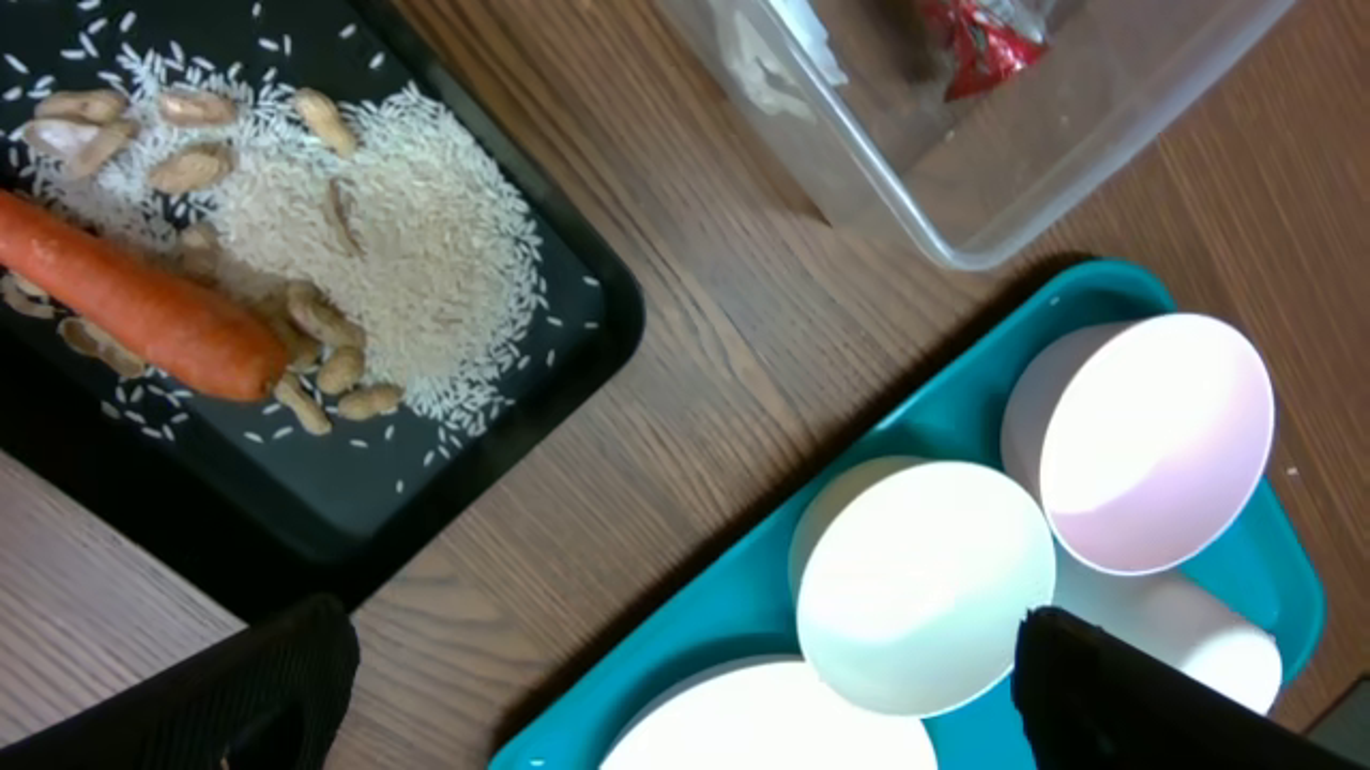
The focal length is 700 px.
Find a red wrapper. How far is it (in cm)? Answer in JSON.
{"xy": [992, 35], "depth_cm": 23.3}
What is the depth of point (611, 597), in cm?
31.9
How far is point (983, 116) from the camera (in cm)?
29.9
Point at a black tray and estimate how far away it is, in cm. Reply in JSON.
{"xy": [279, 520], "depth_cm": 27.9}
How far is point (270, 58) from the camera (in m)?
0.241
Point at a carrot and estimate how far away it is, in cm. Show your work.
Pixel: (198, 334)
Endpoints: (111, 334), (151, 266)
Apparent size = √((151 - 111)² + (334 - 266)²) = 79 px
True size ≈ 2.5 cm
Distance = focal length · true size / apparent size = 700 · 2.5 / 79 = 22.2 cm
